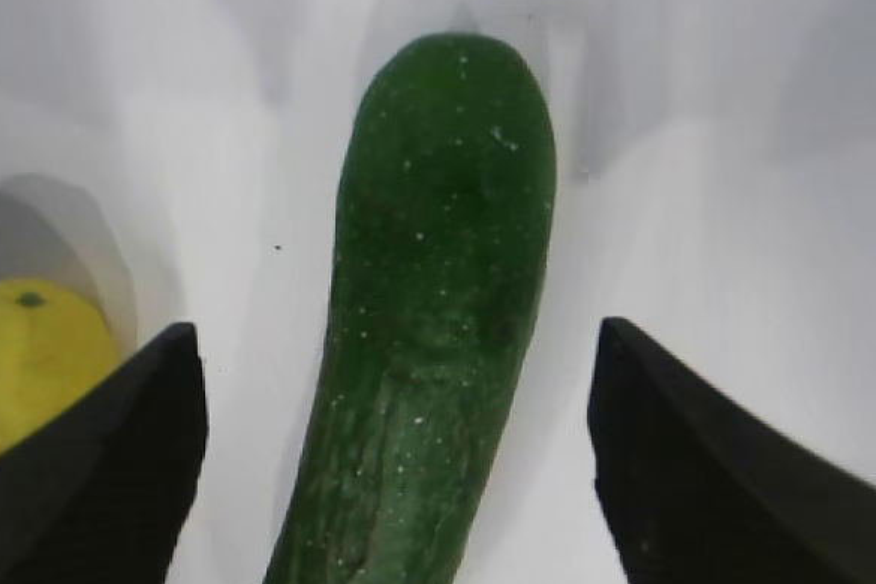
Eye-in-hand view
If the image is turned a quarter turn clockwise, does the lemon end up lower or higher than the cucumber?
higher
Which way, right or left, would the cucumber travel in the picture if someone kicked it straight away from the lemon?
right
